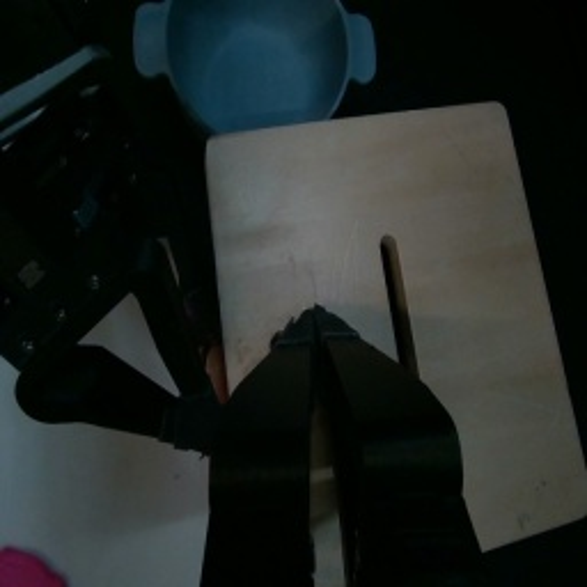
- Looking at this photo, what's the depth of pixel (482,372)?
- Roughly 6.0in
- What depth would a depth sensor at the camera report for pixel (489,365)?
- Roughly 6.0in
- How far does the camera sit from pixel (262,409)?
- Roughly 3.1in
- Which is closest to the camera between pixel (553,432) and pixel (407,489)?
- Pixel (407,489)
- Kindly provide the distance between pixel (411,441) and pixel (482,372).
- Roughly 3.9in
